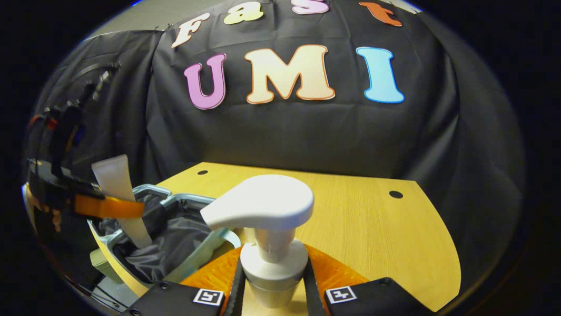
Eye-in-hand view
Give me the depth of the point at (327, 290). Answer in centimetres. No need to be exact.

6 centimetres

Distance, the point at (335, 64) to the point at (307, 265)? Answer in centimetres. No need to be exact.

75 centimetres

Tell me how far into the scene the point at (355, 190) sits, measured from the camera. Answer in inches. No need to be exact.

22 inches

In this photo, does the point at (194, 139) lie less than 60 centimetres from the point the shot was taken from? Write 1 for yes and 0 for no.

0

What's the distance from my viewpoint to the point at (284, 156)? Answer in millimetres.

770 millimetres

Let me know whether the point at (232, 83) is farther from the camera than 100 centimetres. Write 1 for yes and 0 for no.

0

